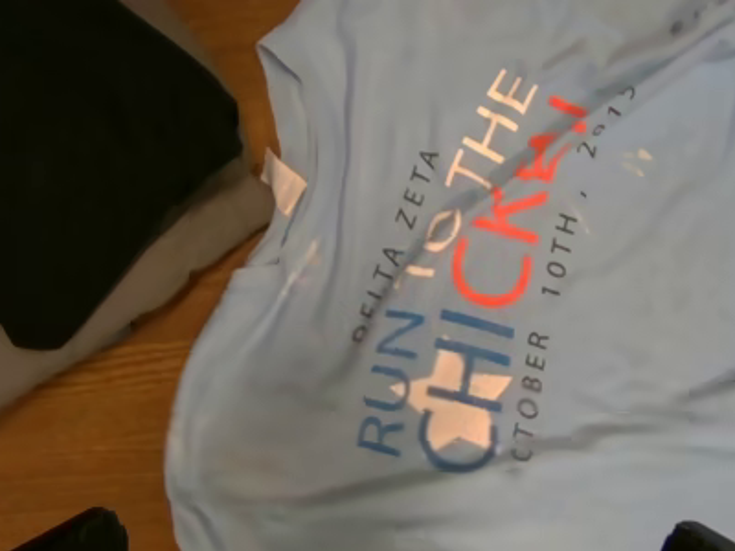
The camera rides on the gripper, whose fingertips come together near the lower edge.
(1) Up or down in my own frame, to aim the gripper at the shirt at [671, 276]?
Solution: down
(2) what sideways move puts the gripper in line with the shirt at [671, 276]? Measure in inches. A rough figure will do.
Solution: 8 inches right
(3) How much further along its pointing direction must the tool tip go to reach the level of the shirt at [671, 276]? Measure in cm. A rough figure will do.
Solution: 34 centimeters
